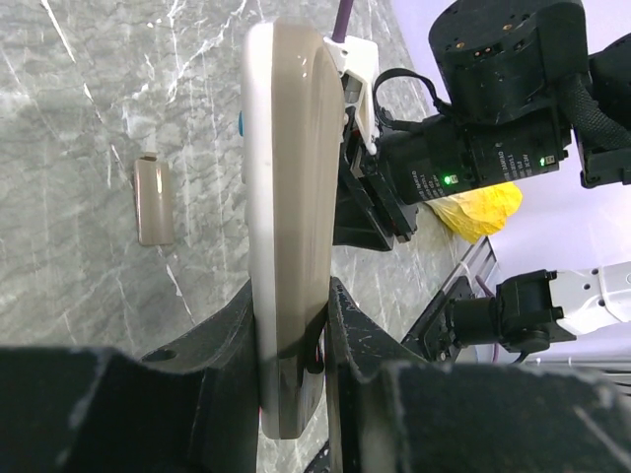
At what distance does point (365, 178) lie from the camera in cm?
27.6

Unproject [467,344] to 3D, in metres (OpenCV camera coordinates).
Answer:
(0.211, 0.145, 0.527)

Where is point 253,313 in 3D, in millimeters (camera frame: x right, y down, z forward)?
(-16, 20, 104)

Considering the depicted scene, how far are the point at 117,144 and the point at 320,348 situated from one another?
0.207m

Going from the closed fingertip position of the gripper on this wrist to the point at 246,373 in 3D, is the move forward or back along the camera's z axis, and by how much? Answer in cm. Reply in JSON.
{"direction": "back", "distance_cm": 5.5}

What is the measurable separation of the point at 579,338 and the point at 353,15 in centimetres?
71.4

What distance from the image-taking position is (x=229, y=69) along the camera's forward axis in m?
0.341

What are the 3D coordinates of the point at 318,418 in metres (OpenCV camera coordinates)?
(0.004, 0.152, 0.325)

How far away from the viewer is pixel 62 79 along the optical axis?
232mm

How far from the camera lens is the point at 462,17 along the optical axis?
20.1 cm

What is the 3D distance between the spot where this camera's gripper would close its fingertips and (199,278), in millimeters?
143

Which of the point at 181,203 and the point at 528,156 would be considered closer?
the point at 528,156

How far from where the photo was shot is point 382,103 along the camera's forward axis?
1.829ft

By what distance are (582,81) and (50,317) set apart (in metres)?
0.307

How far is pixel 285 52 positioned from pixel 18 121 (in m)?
0.213

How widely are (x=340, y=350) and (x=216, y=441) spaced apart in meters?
0.029

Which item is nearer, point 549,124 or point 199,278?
point 549,124

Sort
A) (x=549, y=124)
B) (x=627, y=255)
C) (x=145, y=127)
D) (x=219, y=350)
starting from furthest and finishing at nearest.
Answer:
(x=627, y=255), (x=145, y=127), (x=549, y=124), (x=219, y=350)

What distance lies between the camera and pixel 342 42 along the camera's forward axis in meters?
0.253

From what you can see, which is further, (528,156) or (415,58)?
(415,58)

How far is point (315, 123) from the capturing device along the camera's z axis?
3.00 inches

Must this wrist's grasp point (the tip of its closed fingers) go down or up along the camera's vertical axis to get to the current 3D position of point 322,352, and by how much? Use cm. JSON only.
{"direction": "down", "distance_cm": 1.8}

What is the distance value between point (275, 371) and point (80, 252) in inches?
6.60

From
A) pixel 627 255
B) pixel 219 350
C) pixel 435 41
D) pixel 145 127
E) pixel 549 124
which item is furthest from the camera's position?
pixel 627 255

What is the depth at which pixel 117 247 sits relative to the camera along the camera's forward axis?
0.234 metres

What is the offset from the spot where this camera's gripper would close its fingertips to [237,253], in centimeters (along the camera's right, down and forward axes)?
(-5.4, -0.6, 15.1)

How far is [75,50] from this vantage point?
0.242 metres
